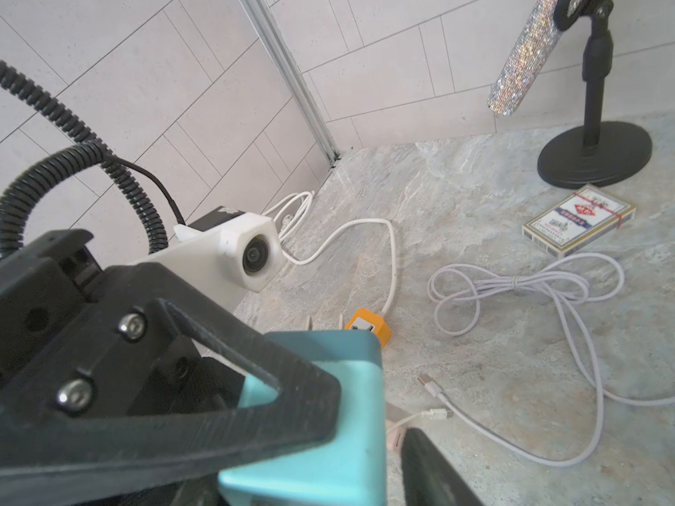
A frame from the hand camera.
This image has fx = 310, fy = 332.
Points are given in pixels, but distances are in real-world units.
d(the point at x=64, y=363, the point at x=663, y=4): 62.2cm
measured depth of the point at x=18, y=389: 6.4cm
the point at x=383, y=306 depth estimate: 46.8cm
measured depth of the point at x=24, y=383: 6.5cm
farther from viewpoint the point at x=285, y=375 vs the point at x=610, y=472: the point at x=610, y=472
